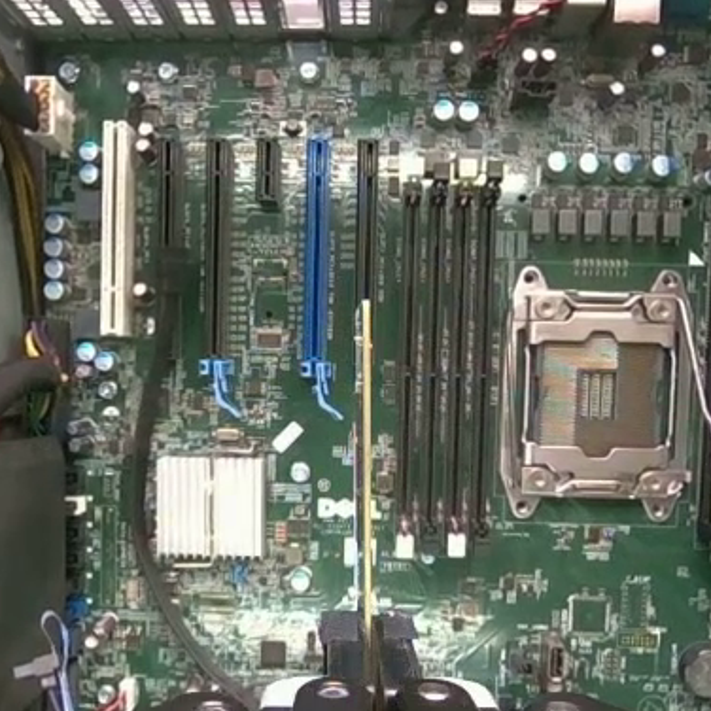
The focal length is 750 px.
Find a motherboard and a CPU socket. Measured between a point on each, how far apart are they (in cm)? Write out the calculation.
Motherboard: at (568, 224), depth ≈ 29.8 cm
CPU socket: at (598, 365), depth ≈ 30.2 cm
Gap in the image plane ≈ 5.8 cm
Depth gap = 30.2 - 29.8 = 0.4 cm
Distance = sqrt(gap in the image plane^2 + depth gap^2) = sqrt(5.8^2 + 0.4^2) = 5.8 cm
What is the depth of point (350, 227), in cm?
30.6
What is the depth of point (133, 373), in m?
0.314
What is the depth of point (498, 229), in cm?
30.4
